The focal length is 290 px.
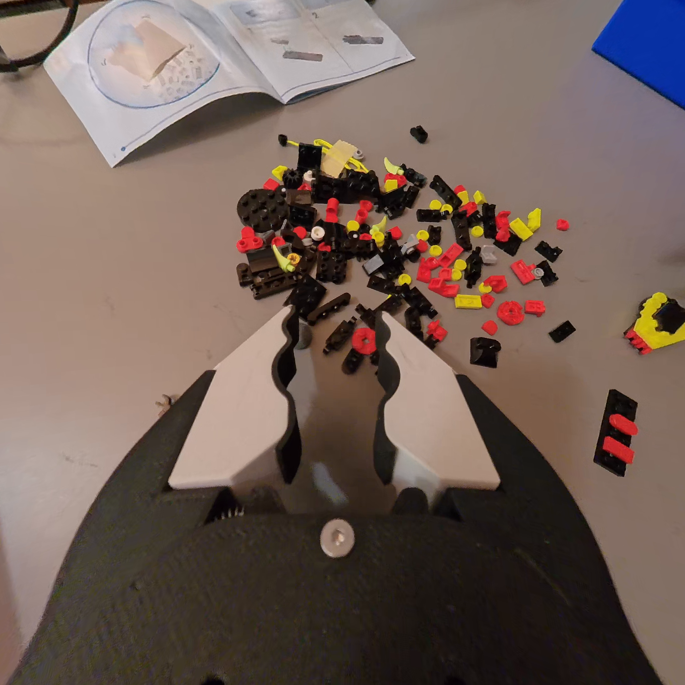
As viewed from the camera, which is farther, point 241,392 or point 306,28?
point 306,28

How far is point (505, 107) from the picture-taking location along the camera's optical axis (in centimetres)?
25.2

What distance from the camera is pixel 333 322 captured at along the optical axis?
169 millimetres

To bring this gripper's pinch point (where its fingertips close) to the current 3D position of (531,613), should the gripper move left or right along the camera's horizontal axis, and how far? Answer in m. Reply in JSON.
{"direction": "right", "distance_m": 0.028}

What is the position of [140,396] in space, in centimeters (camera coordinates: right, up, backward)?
(-10.1, -2.7, -14.3)

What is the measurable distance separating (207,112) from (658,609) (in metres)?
0.397

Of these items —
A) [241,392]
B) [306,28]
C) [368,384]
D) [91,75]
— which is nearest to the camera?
[241,392]

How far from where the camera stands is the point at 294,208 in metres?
0.178

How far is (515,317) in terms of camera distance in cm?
18.3

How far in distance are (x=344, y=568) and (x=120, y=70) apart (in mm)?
290

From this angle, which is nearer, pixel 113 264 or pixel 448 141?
pixel 113 264

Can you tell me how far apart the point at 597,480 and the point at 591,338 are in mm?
88

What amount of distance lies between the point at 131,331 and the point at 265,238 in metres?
0.089

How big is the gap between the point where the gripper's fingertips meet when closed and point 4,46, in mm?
301

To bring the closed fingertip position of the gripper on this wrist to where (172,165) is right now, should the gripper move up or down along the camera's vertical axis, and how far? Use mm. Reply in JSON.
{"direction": "up", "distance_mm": 101}

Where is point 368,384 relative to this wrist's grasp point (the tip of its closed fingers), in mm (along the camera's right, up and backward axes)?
(15, -38, -9)

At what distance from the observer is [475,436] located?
73 mm

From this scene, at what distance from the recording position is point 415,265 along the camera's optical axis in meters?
0.189

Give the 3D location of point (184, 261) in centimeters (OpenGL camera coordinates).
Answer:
(-9.3, 4.8, -16.8)

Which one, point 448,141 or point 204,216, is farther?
point 448,141

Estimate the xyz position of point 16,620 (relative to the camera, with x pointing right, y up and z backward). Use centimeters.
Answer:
(-12.8, -10.9, -11.2)

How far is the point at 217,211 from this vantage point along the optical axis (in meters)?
0.182

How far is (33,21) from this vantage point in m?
0.207

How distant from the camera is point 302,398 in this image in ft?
0.506

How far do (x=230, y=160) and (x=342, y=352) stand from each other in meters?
0.153

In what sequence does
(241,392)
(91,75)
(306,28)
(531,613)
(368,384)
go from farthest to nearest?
(306,28) → (91,75) → (368,384) → (241,392) → (531,613)

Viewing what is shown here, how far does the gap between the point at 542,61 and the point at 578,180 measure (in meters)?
0.149
